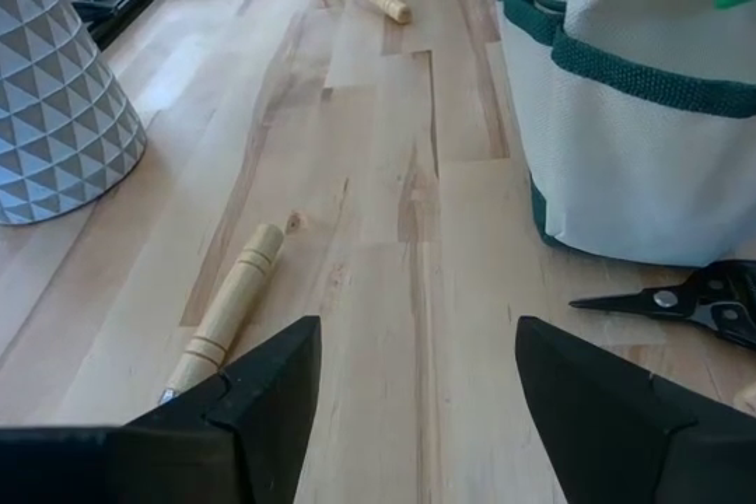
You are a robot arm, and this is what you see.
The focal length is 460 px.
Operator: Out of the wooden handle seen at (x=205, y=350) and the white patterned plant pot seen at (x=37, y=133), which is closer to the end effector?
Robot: The wooden handle.
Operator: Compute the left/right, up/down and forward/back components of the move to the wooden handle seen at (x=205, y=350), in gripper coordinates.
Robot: 0.085 m left, 0.050 m down and 0.072 m forward.
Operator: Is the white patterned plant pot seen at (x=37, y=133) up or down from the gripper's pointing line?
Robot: Up.
